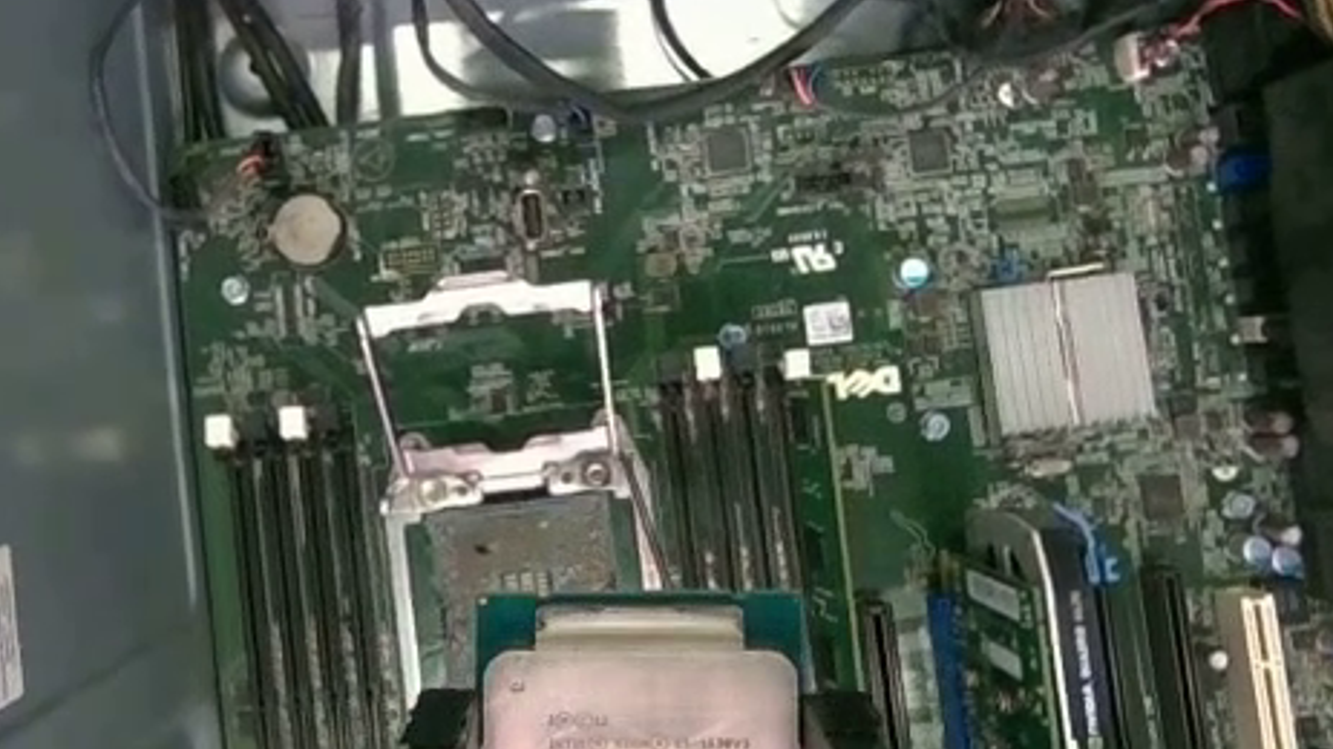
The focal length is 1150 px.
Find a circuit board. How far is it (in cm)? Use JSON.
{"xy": [796, 260], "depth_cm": 32.9}
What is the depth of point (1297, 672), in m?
0.316
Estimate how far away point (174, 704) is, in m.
0.297
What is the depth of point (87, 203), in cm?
28.3
